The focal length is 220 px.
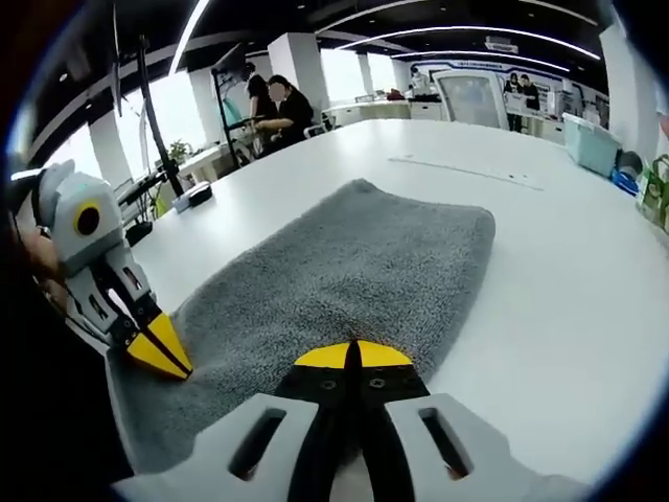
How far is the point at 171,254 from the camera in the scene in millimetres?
262

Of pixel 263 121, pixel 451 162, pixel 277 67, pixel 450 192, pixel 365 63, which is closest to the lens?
pixel 450 192

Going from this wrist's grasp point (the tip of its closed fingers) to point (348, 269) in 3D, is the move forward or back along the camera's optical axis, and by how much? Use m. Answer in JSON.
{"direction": "forward", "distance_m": 0.031}

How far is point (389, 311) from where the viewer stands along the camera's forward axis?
12.5 cm

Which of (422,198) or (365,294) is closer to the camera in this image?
(365,294)

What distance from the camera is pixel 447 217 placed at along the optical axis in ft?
0.61

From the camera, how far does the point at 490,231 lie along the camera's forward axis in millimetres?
161

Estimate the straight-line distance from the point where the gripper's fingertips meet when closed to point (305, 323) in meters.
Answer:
0.04

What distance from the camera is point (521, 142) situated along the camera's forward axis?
1.511ft

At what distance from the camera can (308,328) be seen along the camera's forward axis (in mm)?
125

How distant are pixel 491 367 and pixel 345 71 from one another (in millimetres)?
5900

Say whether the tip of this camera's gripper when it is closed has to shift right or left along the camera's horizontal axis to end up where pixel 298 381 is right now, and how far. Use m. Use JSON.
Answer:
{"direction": "left", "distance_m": 0.030}

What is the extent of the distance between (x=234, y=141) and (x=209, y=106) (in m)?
2.62

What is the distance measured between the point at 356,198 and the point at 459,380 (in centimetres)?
19.6

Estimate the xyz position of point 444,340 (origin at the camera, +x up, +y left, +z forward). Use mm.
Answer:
(-56, -56, 109)

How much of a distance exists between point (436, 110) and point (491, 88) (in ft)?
5.47

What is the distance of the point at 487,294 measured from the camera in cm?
13.5

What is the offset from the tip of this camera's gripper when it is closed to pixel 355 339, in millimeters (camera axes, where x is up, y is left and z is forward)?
(1, 6, -12)

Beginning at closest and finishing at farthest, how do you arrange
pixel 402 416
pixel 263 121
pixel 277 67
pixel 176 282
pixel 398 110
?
pixel 402 416
pixel 176 282
pixel 263 121
pixel 398 110
pixel 277 67

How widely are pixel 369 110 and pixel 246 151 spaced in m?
1.85

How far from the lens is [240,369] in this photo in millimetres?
104

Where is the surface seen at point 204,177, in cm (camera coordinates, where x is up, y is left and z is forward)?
(89.6, 193.5, 244.7)

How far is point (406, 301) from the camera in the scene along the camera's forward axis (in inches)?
5.01

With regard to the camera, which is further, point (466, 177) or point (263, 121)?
point (263, 121)

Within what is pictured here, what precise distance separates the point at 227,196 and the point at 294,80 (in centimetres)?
404.9

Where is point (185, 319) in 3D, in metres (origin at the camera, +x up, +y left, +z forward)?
(-0.062, 0.131, 0.136)

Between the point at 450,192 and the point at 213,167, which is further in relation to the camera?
the point at 213,167
